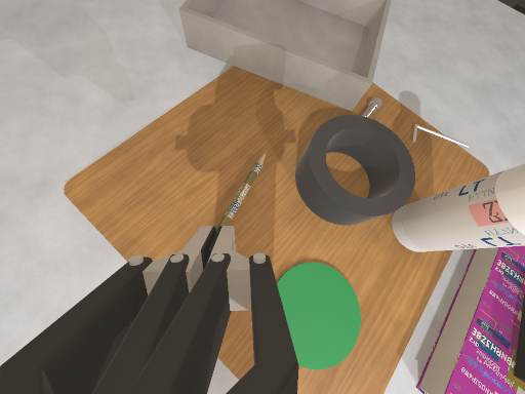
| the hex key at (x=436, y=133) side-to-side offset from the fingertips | right by 26.6 centimeters |
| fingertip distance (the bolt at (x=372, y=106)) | 27.8 centimeters |
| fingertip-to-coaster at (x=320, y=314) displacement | right by 7.9 centimeters, then down by 10.8 centimeters, then forward by 5.2 centimeters |
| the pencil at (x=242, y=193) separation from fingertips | 10.9 centimeters |
